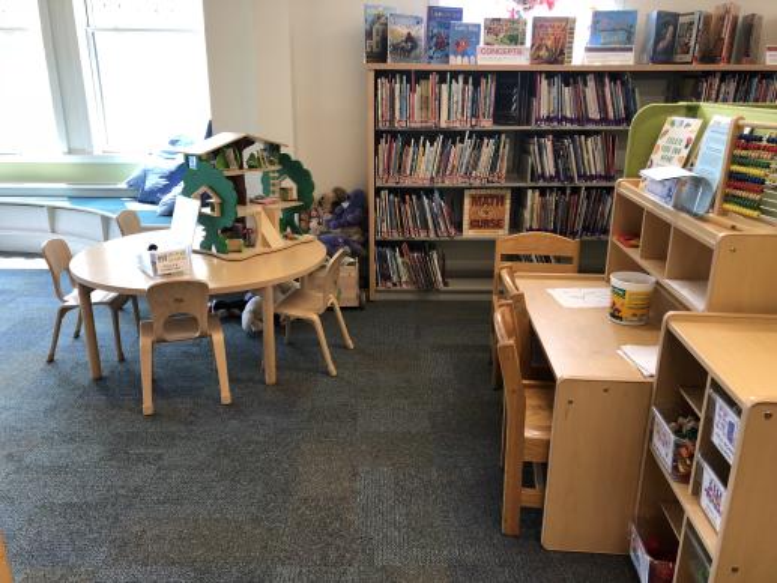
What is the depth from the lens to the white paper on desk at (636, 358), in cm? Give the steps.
Opposite edges: (617, 351), (658, 351)
Real size parallel to the image plane ≈ 12.5 cm
Size in pixels = 658 - 617 = 41 px
Focal length ≈ 630 px
Depth = focal length · real size / size in pixels = 630 · 12.5 / 41 = 192.1 cm
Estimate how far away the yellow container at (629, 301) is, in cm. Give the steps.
Opposite edges: (632, 271), (632, 325)
Real size parallel to the image plane ≈ 18.6 cm
Size in pixels = 325 - 271 = 54 px
Depth = focal length · real size / size in pixels = 630 · 18.6 / 54 = 217.0 cm
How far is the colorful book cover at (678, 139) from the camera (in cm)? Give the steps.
Opposite edges: (647, 167), (702, 120)
Real size parallel to the image plane ≈ 24.9 cm
Size in pixels = √((702 - 647)² + (167 - 120)²) = 72 px
Depth = focal length · real size / size in pixels = 630 · 24.9 / 72 = 217.9 cm
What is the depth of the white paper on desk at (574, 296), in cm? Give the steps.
Opposite edges: (547, 292), (610, 292)
Real size parallel to the image plane ≈ 24.9 cm
Size in pixels = 610 - 547 = 63 px
Depth = focal length · real size / size in pixels = 630 · 24.9 / 63 = 249.0 cm
